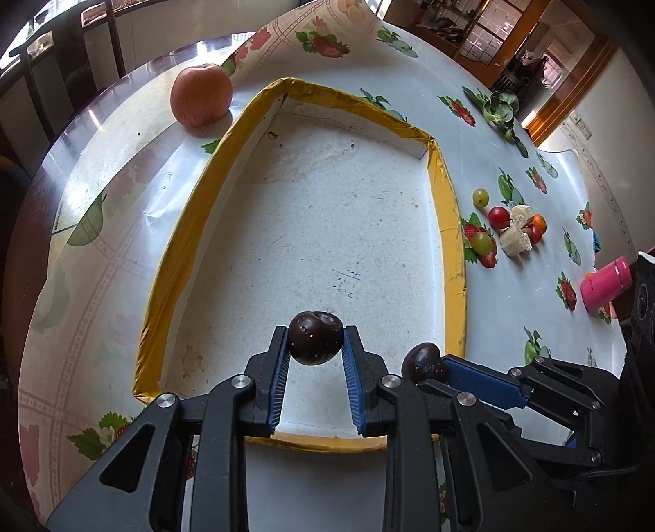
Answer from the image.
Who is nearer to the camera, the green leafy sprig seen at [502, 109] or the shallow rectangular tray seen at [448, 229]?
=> shallow rectangular tray
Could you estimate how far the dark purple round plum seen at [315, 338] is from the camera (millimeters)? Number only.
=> 107
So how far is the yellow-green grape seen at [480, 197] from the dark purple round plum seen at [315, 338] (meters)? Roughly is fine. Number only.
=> 0.28
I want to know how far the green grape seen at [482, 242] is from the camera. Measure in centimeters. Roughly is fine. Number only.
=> 22
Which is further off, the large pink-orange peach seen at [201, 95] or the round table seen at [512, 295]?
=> round table
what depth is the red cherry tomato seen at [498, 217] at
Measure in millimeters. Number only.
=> 252
